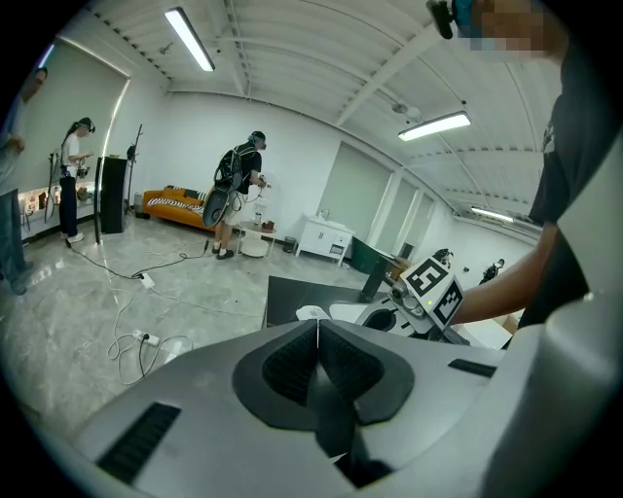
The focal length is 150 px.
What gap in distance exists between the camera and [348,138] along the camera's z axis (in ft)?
8.89

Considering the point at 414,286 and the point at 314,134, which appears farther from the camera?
the point at 314,134

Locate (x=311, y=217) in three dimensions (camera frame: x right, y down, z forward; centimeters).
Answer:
(-4.1, -61.1, 284.9)

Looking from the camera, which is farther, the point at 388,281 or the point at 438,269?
the point at 388,281

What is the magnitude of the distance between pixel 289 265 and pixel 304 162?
2.03 m

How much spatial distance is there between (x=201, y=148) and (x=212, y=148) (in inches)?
9.25

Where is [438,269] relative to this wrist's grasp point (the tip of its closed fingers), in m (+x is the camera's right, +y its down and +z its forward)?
(0.168, -0.023, 0.061)

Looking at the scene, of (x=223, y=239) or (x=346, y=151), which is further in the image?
(x=346, y=151)

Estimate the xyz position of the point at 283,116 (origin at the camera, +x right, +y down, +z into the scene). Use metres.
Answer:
(-0.594, -2.602, 2.281)

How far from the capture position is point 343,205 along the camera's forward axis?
325.7 cm

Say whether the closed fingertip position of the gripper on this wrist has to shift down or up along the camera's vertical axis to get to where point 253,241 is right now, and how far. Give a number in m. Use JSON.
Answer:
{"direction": "up", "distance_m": 0.166}

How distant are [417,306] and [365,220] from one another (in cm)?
362.9

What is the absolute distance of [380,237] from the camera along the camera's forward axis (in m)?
3.79

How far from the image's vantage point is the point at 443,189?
3318mm

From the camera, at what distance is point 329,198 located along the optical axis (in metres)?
3.13

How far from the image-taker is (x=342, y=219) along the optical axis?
3.37m

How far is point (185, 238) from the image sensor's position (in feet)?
6.07

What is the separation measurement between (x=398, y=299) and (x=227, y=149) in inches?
133.65

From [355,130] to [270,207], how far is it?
2392 millimetres

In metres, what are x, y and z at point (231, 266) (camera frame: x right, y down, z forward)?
(-1.053, 0.237, 1.719)

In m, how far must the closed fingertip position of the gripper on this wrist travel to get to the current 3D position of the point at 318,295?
0.39

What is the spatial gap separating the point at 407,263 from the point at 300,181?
3.18m

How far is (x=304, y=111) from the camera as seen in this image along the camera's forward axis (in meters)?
2.19

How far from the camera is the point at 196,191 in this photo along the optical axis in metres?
2.35

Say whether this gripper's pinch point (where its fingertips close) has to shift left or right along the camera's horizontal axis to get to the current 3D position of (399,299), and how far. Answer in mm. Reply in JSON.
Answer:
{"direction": "right", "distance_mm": 129}

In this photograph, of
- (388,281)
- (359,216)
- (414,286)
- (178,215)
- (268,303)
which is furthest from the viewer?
(359,216)

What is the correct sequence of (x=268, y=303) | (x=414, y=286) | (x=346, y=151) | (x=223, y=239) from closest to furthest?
(x=414, y=286), (x=268, y=303), (x=223, y=239), (x=346, y=151)
